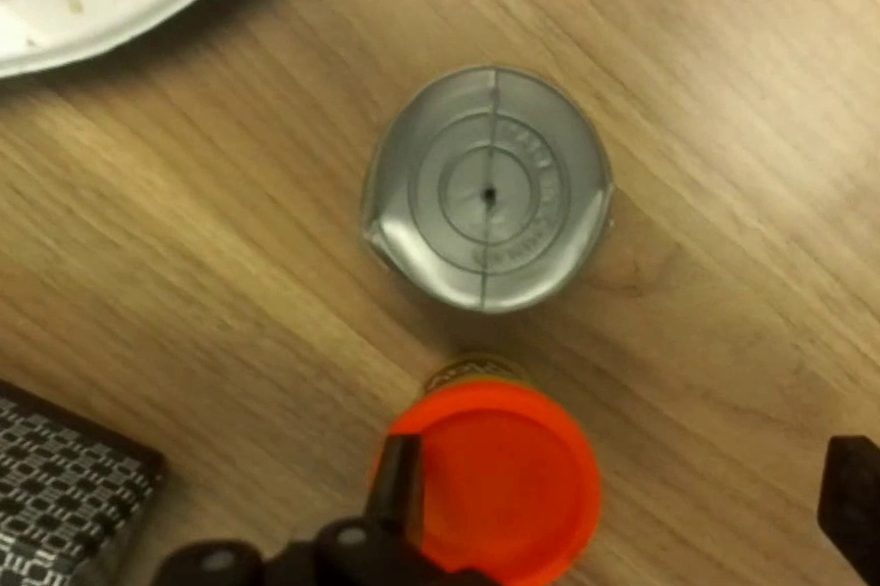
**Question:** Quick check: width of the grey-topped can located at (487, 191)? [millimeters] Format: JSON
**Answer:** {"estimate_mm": 43}

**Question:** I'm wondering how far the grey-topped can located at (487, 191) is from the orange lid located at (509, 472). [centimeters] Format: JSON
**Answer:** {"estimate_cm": 6.2}

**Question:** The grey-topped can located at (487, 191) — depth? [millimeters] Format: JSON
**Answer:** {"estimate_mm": 138}

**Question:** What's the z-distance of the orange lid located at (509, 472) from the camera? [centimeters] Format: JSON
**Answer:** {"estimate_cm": 16.4}

